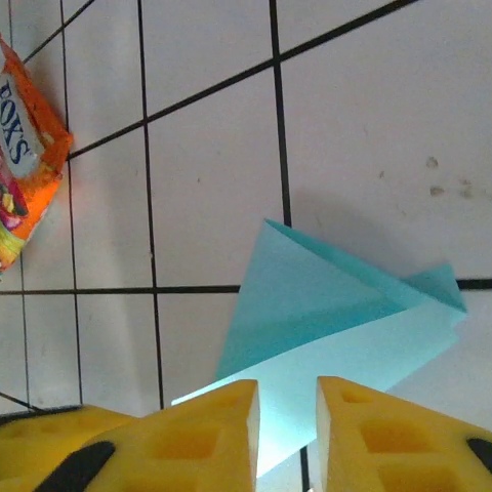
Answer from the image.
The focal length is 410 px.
Q: To approach the snack packet at (x=22, y=144), should a gripper at the image's centre head right or left in the picture?
A: Left
Q: To slide the paper at (x=320, y=313) away from the centre of the photo, which side of it should I push, left or right?
A: Left
